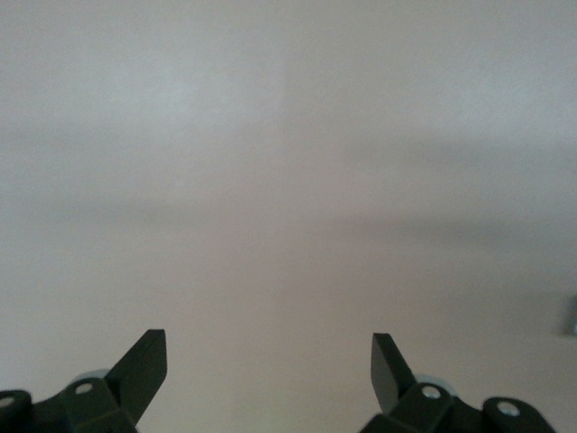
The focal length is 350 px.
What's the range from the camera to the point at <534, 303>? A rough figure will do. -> 0.49 m
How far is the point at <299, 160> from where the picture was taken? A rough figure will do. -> 0.46 m
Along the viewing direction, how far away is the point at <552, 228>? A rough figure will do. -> 0.45 m
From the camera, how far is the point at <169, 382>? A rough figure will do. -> 0.57 m
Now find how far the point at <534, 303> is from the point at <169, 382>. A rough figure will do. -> 0.57 m
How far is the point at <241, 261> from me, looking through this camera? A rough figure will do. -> 0.50 m
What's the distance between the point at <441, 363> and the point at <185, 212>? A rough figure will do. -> 0.44 m
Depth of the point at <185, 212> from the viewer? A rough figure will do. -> 0.49 m
